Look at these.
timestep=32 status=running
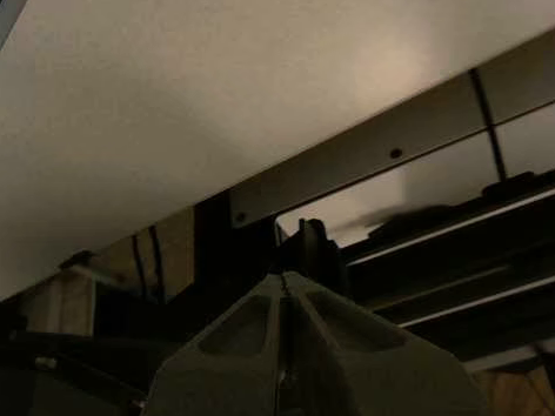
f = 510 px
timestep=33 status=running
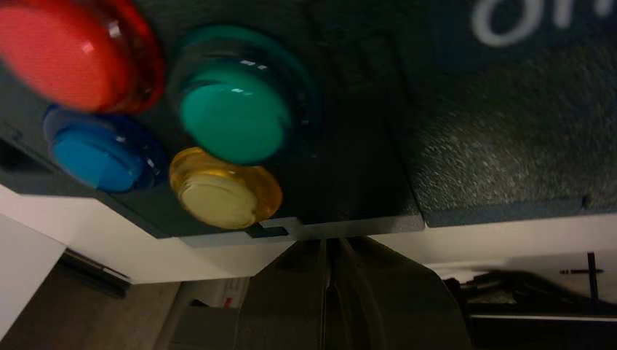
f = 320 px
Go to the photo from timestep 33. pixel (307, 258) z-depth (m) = 0.096
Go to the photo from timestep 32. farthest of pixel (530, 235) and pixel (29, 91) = pixel (530, 235)
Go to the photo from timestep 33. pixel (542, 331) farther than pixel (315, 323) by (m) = 0.239
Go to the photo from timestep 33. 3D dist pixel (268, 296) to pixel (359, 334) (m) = 0.044
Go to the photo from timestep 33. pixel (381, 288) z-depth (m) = 0.078
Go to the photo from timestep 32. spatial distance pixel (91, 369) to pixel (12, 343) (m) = 0.044
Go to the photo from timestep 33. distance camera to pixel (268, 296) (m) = 0.075
